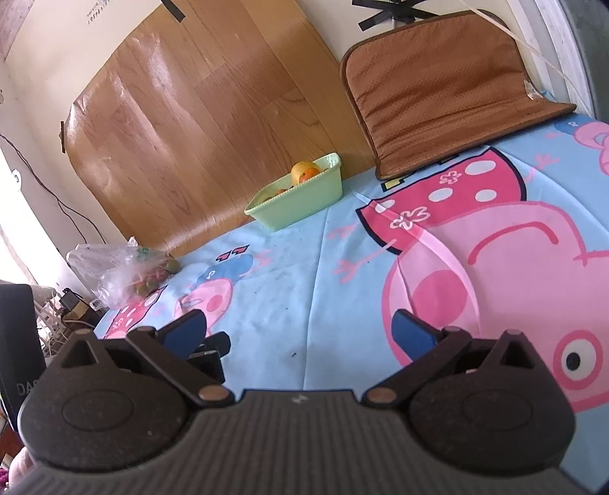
camera to pixel (75, 358) distance pls
In centimeters, please. Format: JSON
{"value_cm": 6.2}

Is it more than 78 centimetres from the camera to pixel (309, 193)? Format: JSON
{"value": false}

What's the distance to pixel (282, 140) from the camera position, in centimeters? Format: JSON
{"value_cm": 53.8}

Can you tell if pixel (126, 302) is more than 30 centimetres away from the camera? Format: JSON
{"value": true}

Give the 3D distance separating pixel (428, 113) and pixel (126, 302). In centimeters, please. Format: JSON
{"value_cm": 71.9}

